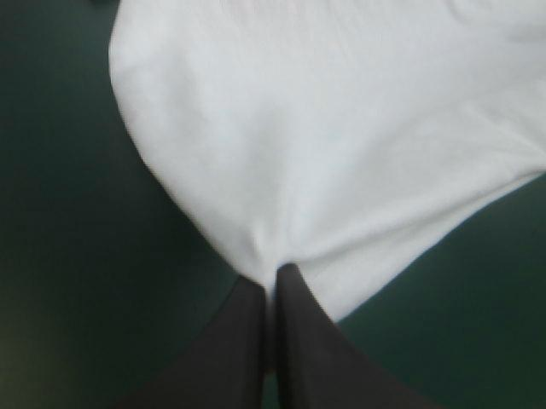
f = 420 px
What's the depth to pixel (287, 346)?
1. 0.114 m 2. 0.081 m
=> 2
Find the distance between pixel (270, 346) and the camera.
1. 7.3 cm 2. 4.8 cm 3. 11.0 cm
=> 3
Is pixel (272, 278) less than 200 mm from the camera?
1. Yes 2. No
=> 1
